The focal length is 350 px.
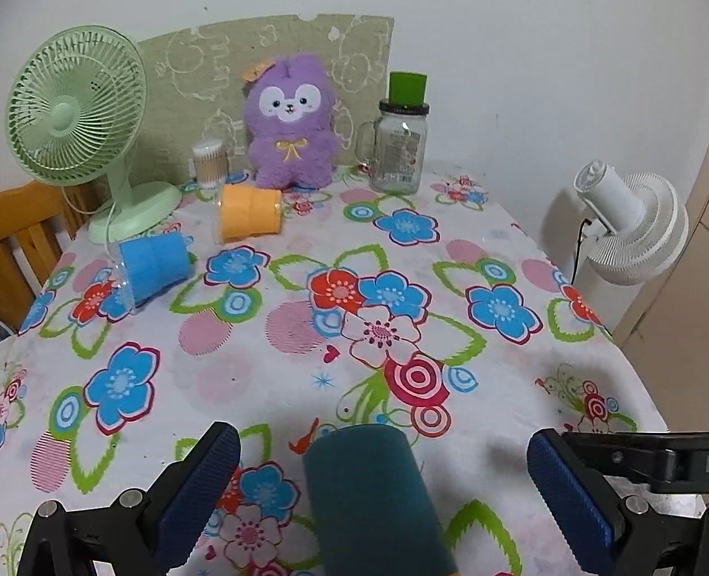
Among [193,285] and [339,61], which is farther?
[339,61]

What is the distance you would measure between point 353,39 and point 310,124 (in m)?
0.183

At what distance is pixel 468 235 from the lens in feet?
1.434

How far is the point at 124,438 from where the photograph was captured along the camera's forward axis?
0.695 ft

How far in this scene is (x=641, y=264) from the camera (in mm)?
518

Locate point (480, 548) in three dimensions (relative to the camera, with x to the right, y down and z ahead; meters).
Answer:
(0.077, 0.162, 0.161)

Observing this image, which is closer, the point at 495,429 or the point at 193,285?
the point at 495,429

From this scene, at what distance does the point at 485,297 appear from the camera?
34.4 cm

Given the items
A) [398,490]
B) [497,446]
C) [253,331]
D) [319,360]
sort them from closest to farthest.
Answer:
[398,490] → [497,446] → [319,360] → [253,331]

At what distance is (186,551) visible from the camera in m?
0.062

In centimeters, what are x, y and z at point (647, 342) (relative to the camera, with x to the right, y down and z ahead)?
(108.6, 17.0, 93.2)

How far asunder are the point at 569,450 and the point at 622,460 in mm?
44

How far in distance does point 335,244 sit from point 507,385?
25.0cm

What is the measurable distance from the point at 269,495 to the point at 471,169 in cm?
67.8

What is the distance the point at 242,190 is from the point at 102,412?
28.1 centimetres

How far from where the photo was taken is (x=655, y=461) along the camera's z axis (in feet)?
0.238

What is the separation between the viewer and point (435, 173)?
60.0 centimetres

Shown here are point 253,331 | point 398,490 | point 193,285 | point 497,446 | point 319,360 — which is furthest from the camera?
point 193,285

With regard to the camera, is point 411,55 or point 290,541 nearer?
point 290,541

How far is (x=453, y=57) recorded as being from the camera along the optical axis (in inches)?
19.97

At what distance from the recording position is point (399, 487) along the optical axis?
151 mm

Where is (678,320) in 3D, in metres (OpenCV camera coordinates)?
(1.089, 0.070, 0.781)

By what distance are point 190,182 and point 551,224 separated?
32.94 inches
